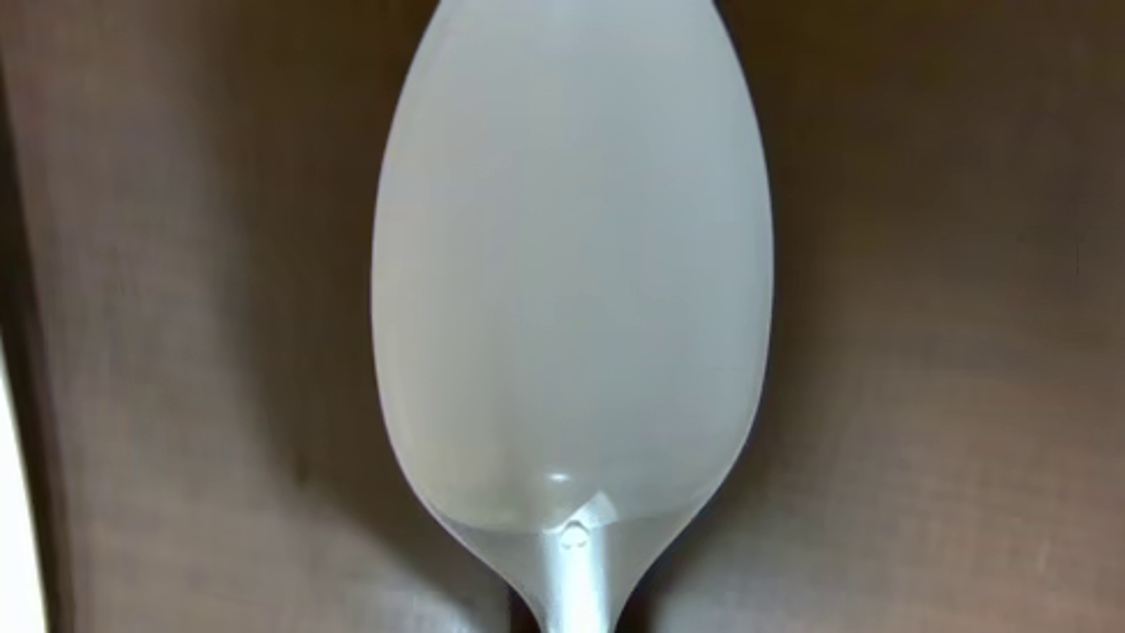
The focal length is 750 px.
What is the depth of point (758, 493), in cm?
8.3
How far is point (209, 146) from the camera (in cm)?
6.4
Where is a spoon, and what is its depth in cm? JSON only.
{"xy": [574, 246], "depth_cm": 6.7}
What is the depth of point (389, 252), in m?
0.067
